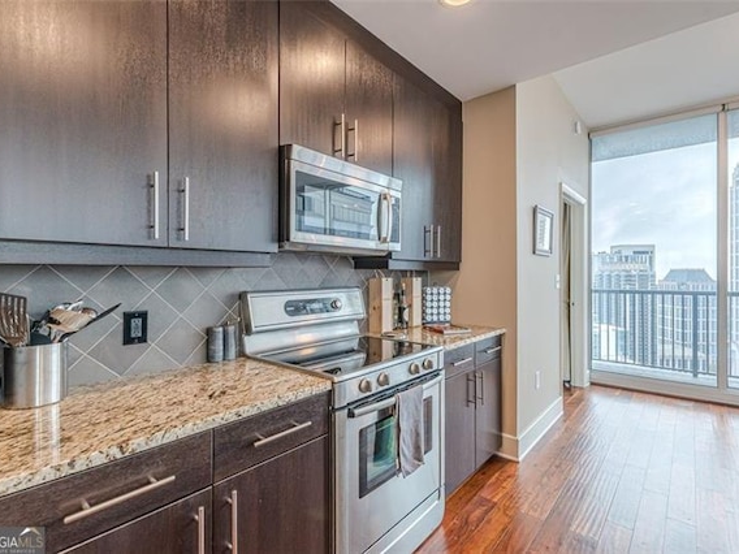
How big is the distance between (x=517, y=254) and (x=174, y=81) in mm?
2208

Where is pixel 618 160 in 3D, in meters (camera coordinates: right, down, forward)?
(2.85, -1.33, 4.52)

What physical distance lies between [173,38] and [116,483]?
1337mm

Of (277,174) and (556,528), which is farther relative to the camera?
(556,528)

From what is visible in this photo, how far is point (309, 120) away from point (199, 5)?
560 mm

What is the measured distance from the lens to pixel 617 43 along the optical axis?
2119 millimetres

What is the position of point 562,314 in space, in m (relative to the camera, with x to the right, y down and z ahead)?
(2.11, 0.40, 4.32)

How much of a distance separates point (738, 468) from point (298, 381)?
10.0 feet

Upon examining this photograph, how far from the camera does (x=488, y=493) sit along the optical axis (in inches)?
92.6

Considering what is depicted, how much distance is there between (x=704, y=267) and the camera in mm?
4030

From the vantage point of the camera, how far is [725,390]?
3872 mm

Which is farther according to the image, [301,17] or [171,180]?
[301,17]

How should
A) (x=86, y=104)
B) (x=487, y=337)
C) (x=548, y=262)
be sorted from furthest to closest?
(x=548, y=262) > (x=487, y=337) > (x=86, y=104)

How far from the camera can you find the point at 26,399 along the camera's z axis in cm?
117

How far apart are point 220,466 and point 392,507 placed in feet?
2.99

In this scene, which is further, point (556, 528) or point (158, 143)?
point (556, 528)

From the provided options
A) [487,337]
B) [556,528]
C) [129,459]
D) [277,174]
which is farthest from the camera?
[487,337]

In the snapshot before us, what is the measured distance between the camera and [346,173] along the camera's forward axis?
193 centimetres

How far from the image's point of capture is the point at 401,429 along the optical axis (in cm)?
176

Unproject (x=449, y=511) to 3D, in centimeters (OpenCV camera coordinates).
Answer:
(44, 128, 218)

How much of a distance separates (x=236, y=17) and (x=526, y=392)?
9.21 feet

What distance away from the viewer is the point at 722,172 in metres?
3.90

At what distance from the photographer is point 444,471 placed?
2.12 m
